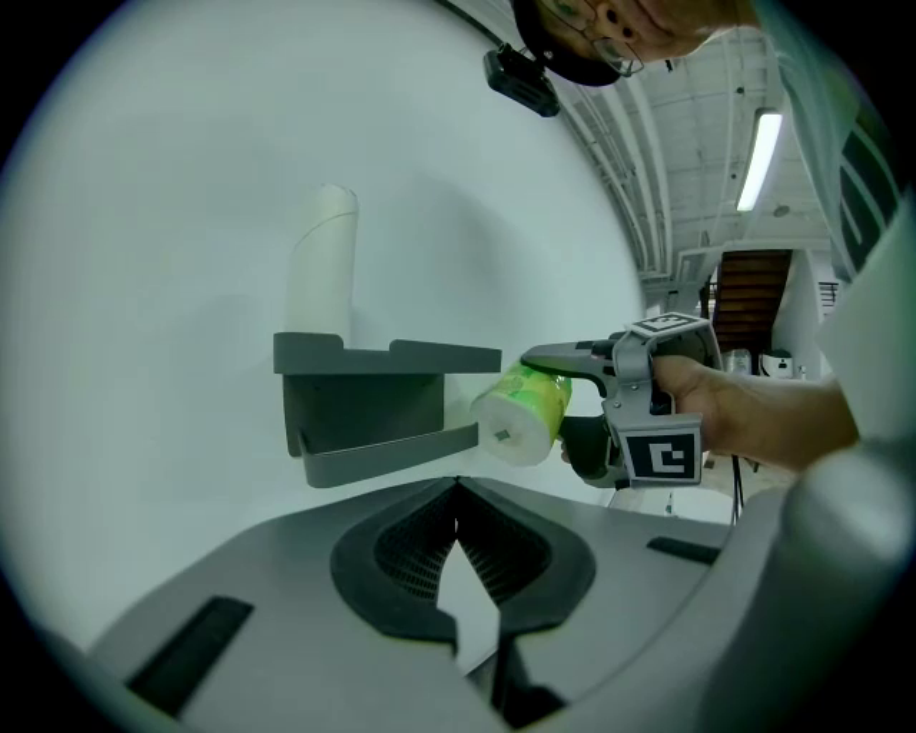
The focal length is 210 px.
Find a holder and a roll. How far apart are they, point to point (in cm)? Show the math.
Holder: at (377, 404), depth ≈ 20.3 cm
Roll: at (517, 414), depth ≈ 19.8 cm
Offset across the image ≈ 13.6 cm
Depth offset = 20.3 − 19.8 = 0.5 cm
Distance = √(offset across the image² + depth offset²) = √(13.6² + 0.5²) = 13.6 cm
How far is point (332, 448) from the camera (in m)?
0.175
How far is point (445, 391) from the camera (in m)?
0.260
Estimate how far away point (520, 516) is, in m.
0.063
